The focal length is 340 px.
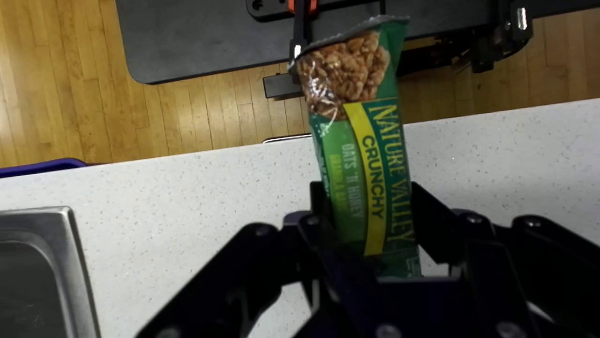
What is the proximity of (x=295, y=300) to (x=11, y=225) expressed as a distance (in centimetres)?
36.0

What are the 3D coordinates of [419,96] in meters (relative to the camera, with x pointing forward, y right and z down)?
(1.165, 0.395, -0.234)

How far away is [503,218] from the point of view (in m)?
0.353

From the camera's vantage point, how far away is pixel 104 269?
1.356 ft

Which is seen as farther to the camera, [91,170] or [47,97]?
[47,97]

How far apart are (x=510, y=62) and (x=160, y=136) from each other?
1244 mm

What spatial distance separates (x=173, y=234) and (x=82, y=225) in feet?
0.377

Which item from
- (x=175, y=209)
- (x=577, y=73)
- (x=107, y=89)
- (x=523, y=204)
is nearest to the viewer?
(x=523, y=204)

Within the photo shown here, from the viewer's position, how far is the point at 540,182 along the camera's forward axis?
0.345 m

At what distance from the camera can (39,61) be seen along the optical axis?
1294mm

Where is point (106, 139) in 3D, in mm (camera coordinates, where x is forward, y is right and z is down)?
(1292, -742, -96)

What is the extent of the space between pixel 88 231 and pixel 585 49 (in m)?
1.431

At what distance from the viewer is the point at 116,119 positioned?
1281 millimetres

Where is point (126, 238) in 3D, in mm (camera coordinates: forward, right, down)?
(405, -209, 86)

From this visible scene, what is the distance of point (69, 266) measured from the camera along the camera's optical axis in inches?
16.46

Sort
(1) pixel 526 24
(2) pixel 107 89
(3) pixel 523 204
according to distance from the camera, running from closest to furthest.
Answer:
(1) pixel 526 24
(3) pixel 523 204
(2) pixel 107 89

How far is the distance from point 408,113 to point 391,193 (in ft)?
3.596

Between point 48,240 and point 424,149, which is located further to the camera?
point 48,240

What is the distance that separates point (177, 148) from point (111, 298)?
0.906m

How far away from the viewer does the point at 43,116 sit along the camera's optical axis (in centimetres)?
131.2

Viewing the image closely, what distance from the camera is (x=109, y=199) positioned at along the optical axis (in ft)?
1.321

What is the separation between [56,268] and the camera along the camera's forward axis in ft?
1.386

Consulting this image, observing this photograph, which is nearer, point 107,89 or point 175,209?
point 175,209
